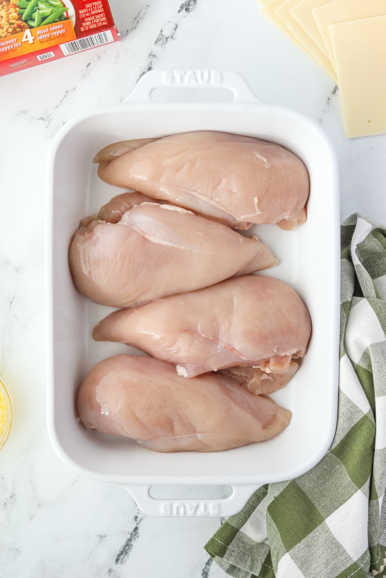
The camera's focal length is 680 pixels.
Depth estimate for the raw chicken breast at pixel column 217, row 327, please. (Unit: centimeters)
54.3 centimeters
Is the width of the raw chicken breast at pixel column 217, row 327 above 9.9 centimeters?
no
From the camera, how far is the baking dish handle at pixel column 190, row 504 (centimeters)?
51.1 centimeters
I'd like the real length of the raw chicken breast at pixel column 217, row 327, please. (Unit: centimeters)
17.3 centimeters
